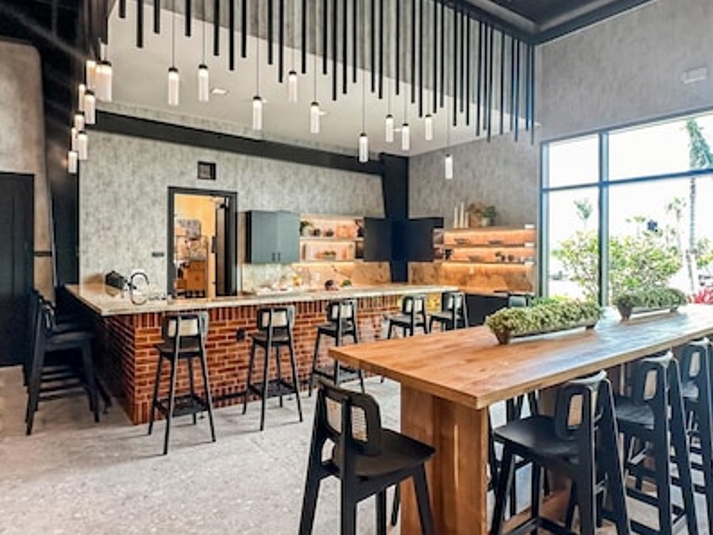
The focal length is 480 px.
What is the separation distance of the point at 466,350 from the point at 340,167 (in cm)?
666

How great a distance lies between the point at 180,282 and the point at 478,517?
779cm

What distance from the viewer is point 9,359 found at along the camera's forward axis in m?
6.34

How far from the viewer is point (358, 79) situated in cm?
537

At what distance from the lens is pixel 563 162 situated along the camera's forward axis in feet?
22.2

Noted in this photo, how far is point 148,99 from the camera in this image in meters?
6.21

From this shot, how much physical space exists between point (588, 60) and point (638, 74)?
0.75m

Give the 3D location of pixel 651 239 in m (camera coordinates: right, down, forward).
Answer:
(3.74, -0.36, 5.91)

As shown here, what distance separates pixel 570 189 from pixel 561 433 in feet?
18.6

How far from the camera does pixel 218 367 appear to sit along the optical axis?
4593mm

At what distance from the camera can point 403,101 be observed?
5.99 meters

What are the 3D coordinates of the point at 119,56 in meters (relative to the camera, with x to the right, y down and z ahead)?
(-2.24, -2.01, 4.67)

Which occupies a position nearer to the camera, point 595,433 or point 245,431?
point 595,433

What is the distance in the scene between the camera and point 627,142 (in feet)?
19.8

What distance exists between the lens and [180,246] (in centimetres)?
866

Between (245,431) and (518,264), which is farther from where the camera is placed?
(518,264)

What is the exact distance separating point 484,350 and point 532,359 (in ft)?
0.87

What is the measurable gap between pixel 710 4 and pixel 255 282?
697 cm

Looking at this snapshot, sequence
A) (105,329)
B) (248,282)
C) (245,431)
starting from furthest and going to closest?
(248,282), (105,329), (245,431)

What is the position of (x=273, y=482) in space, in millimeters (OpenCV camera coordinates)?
(-508, 1340, 3110)

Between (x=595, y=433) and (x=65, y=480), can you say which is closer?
(x=595, y=433)

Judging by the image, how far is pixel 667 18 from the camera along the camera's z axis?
17.8 feet

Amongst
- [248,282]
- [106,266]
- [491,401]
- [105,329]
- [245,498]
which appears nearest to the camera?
[491,401]
